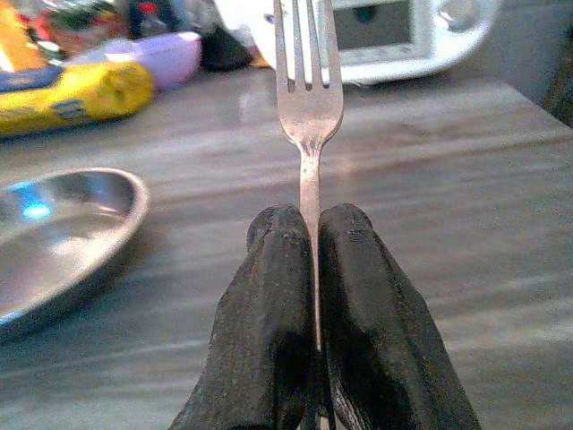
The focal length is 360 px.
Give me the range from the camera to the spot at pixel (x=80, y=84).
421 millimeters
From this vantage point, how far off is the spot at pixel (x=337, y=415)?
69 millimeters
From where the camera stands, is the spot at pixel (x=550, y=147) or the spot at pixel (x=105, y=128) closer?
the spot at pixel (x=550, y=147)
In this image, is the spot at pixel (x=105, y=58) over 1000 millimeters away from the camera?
no
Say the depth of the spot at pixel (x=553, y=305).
160 millimeters
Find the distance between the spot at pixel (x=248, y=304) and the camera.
62 millimeters
